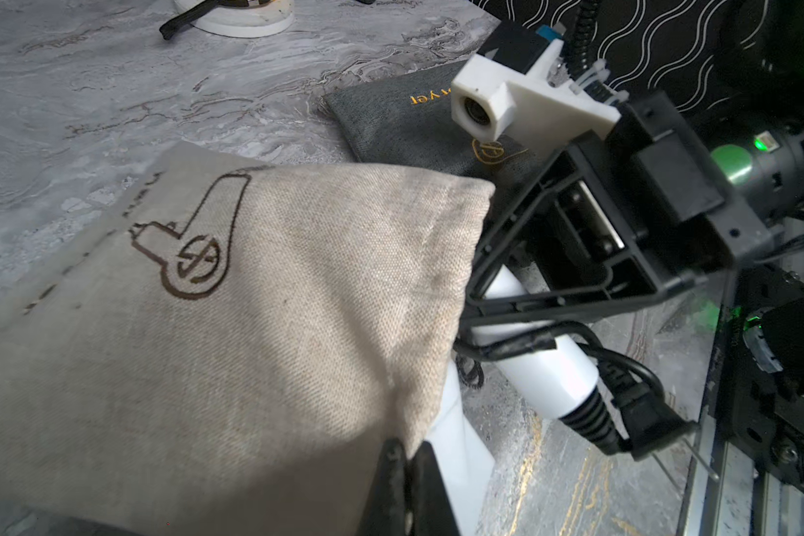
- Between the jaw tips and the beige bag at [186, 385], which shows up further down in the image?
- the jaw tips
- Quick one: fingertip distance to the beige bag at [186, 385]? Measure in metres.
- 0.085m
